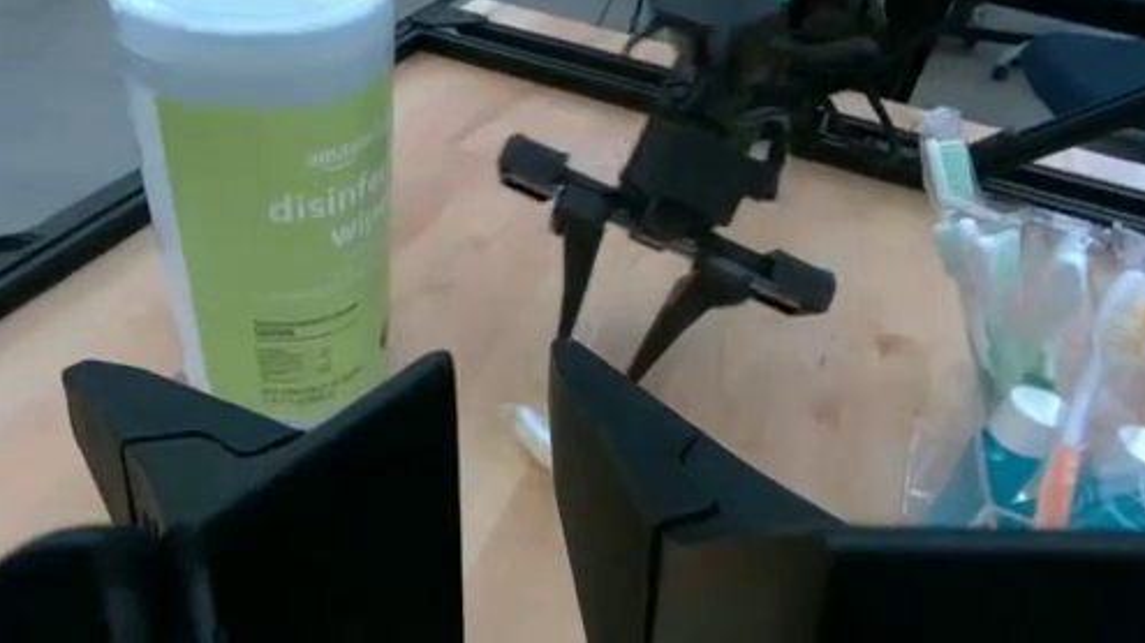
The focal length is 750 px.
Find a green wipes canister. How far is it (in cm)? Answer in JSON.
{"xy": [255, 17], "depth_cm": 25.5}
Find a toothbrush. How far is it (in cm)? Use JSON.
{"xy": [1139, 315], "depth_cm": 25.3}
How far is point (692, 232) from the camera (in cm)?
37.5
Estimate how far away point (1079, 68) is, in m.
1.801
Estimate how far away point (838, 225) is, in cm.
58.7
